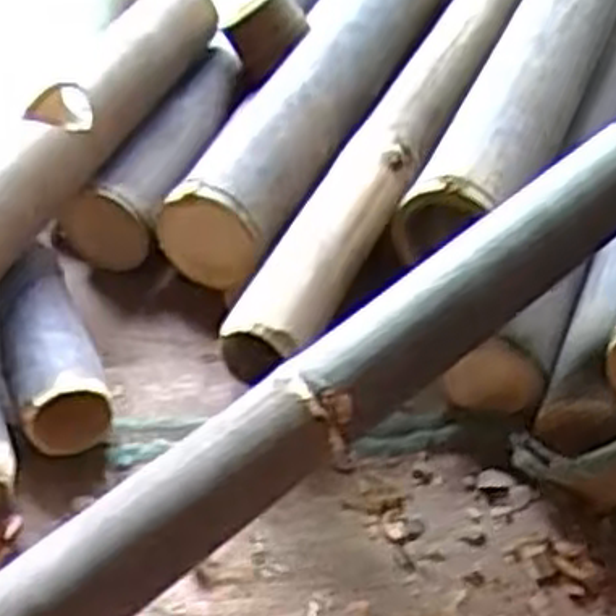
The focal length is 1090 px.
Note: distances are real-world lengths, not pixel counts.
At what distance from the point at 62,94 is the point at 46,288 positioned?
0.546ft

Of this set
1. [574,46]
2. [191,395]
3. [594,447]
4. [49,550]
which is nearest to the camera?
[49,550]

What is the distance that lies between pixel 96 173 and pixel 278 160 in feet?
0.567

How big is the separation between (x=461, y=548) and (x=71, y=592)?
23.9 centimetres

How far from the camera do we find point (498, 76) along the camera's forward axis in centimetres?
80.0

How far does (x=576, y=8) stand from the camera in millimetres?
867

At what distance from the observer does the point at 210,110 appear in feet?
3.069

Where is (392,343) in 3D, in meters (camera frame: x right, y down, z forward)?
(0.047, 0.020, 0.603)

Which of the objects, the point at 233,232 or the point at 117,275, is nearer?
the point at 233,232

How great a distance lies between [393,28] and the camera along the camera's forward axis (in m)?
0.897

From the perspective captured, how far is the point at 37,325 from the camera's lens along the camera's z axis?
0.735 metres

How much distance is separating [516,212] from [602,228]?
0.175ft

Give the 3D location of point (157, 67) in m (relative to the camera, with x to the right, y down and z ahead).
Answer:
(-0.123, -0.197, 0.890)

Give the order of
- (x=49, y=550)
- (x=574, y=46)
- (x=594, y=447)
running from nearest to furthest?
(x=49, y=550), (x=594, y=447), (x=574, y=46)

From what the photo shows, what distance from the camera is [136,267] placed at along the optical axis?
0.860 metres

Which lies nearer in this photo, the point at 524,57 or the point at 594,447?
the point at 594,447

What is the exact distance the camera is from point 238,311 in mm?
667

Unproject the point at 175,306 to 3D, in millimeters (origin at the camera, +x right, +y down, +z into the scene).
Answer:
(-104, -2, 863)

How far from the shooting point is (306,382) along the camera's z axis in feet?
1.985

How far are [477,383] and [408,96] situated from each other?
23.7cm

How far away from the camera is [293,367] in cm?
61.1

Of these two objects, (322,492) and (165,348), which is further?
(165,348)

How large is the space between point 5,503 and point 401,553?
0.242 metres
